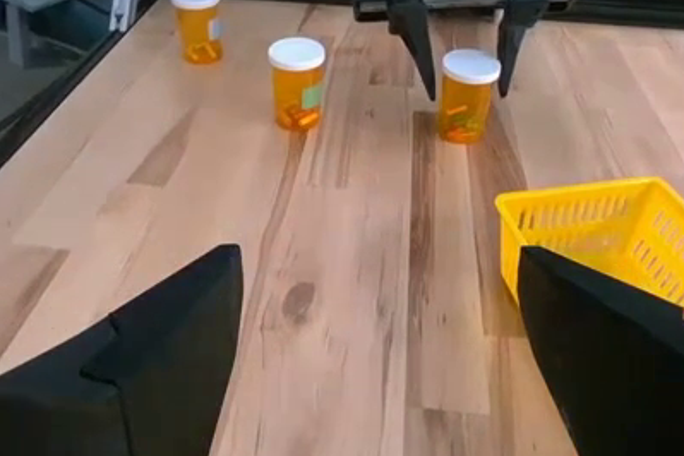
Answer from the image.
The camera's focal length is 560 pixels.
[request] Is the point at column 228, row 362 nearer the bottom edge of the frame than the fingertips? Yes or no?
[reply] Yes.
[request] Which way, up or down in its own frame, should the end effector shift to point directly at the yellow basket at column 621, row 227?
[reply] Move down.
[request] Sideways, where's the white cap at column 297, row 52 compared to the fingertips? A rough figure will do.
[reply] From here, 4 centimeters left.
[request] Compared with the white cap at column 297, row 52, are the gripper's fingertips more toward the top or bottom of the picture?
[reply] The gripper's fingertips are closer to the bottom edge than the white cap at column 297, row 52.
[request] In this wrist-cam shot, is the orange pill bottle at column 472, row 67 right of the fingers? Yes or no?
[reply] yes
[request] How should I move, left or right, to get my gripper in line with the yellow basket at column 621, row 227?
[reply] Right, no doubt.
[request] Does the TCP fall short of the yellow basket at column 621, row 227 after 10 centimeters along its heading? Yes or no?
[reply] yes
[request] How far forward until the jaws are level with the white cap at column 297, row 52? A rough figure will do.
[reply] 35 centimeters forward.
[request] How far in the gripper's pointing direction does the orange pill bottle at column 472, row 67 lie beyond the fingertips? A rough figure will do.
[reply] The orange pill bottle at column 472, row 67 is 34 centimeters ahead.
